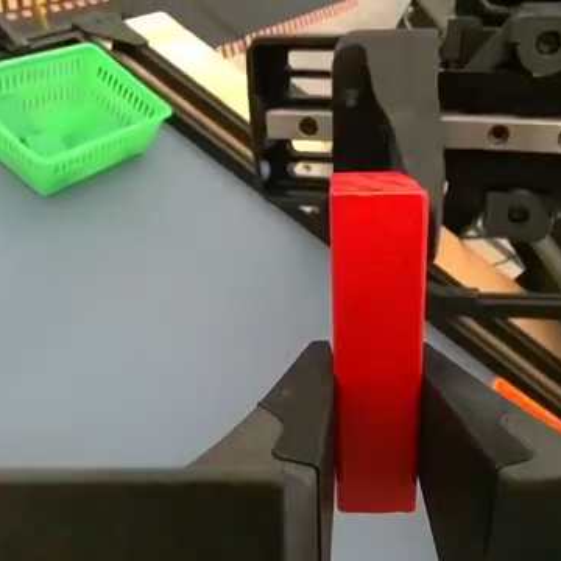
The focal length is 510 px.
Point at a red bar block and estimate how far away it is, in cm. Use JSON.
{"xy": [377, 200], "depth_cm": 8.0}
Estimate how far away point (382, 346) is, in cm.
8.7
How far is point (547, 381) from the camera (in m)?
0.60
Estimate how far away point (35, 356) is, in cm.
37.1
